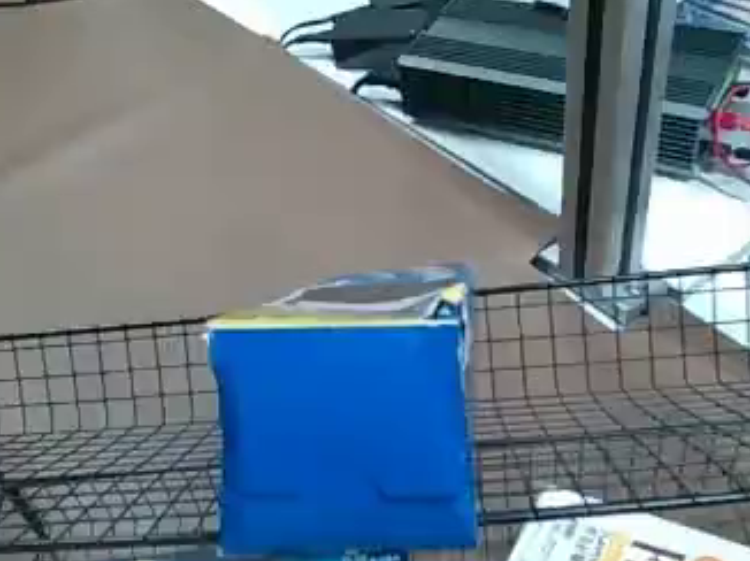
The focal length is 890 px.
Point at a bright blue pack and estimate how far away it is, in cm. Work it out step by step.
Pixel: (341, 375)
Opposite edges: (222, 417), (463, 406)
Size in pixels = √((463 − 222)² + (417 − 406)²) = 241 px
Actual size ≈ 5.3 cm
Depth = focal length × actual size ÷ size in pixels = 890 × 5.3 ÷ 241 = 19.6 cm
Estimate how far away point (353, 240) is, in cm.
65.7
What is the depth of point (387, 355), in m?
0.191
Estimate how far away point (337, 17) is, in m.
0.878
